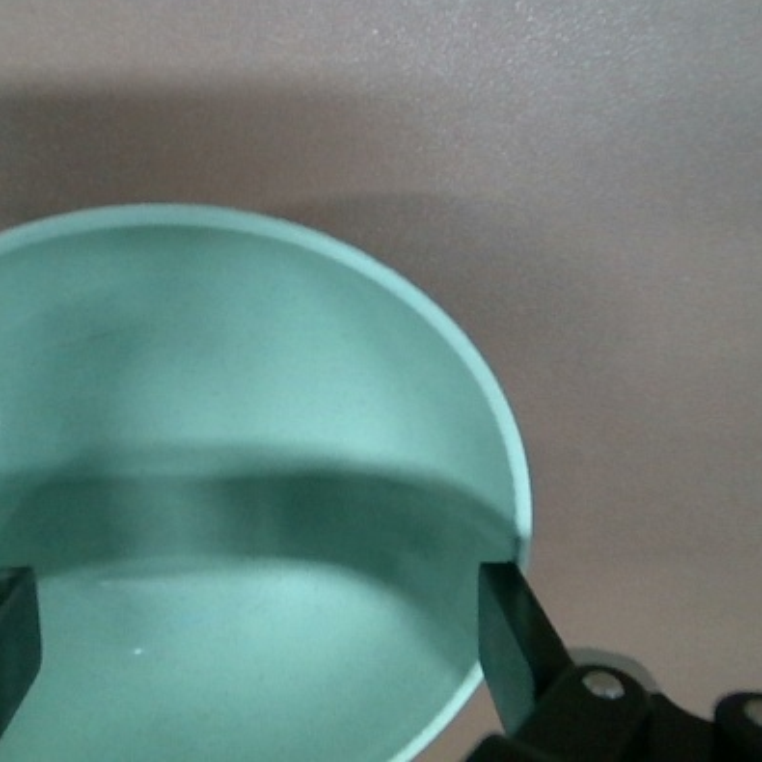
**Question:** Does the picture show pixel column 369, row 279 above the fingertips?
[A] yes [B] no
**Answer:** [A] yes

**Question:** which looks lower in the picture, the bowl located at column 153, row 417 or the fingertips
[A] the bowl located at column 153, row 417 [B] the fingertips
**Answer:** [B] the fingertips

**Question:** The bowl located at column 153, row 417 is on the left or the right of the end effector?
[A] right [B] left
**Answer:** [B] left

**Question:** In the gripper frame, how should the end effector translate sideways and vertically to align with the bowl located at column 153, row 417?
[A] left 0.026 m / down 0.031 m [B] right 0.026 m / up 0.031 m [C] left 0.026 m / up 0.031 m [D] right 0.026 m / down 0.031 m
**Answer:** [C] left 0.026 m / up 0.031 m

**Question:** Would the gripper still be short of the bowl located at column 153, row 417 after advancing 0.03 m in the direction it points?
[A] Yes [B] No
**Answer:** [B] No

